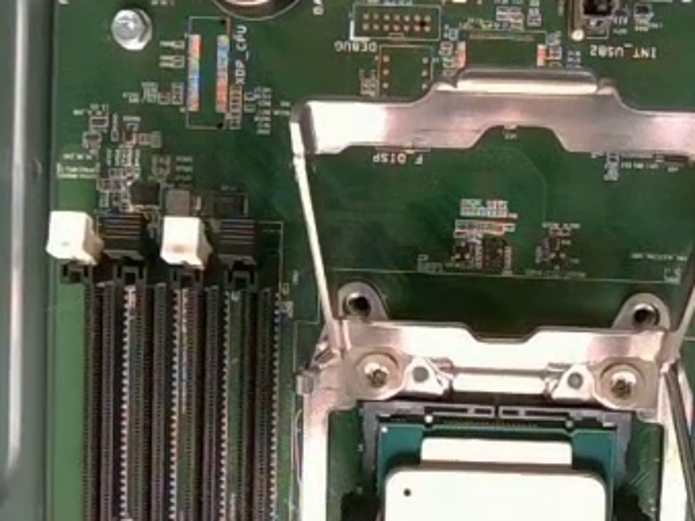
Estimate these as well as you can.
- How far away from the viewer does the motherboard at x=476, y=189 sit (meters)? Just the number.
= 0.158
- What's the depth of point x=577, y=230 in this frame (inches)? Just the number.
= 6.1
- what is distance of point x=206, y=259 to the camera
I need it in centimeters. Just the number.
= 15.5
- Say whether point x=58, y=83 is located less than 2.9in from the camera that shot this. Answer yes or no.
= no
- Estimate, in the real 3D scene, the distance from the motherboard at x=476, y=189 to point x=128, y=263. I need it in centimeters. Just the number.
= 6.7
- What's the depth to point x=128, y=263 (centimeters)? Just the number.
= 15.6
